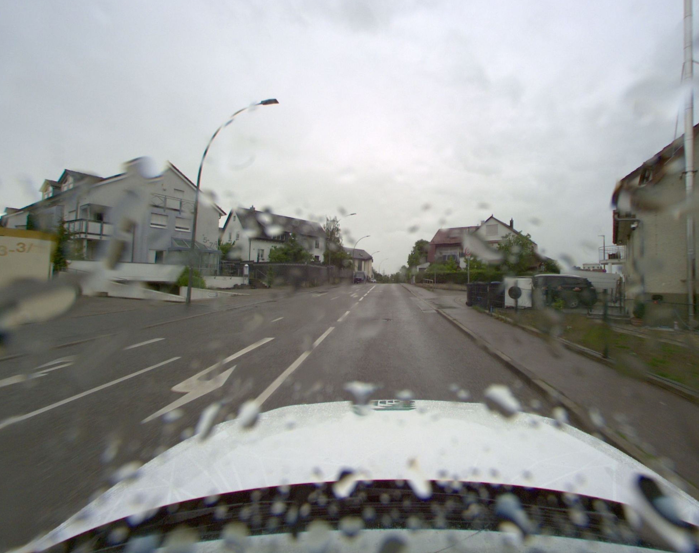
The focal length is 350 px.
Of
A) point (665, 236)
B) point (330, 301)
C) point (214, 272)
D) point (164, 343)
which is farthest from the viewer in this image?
point (214, 272)

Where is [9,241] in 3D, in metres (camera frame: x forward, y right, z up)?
(15.58, -13.74, 1.41)

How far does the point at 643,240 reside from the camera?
393 inches

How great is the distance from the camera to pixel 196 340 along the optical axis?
28.2 ft

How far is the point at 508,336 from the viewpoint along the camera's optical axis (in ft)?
24.4

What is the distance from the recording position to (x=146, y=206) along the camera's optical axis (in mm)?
28892

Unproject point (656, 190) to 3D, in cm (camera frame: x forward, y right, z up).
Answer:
(985, 955, 263)

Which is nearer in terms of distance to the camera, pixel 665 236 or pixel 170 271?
pixel 665 236

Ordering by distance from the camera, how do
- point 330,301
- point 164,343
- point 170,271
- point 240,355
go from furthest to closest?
1. point 170,271
2. point 330,301
3. point 164,343
4. point 240,355

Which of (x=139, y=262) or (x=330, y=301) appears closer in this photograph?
(x=330, y=301)

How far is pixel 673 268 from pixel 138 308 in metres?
19.0

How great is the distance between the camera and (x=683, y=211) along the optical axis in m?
9.45

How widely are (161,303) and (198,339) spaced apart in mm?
9419

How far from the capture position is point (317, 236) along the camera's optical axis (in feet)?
201

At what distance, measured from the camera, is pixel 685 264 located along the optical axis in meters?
9.42

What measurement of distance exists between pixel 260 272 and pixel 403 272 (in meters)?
44.7

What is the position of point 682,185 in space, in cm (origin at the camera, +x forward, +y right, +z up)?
(946, 1003, 268)

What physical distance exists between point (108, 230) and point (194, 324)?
21.0 metres

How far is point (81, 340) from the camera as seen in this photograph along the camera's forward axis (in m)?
9.17

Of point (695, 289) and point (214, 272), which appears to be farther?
point (214, 272)

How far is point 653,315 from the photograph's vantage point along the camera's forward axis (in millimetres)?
9816

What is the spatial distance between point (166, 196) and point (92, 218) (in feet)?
17.8

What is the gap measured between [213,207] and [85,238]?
10.7m
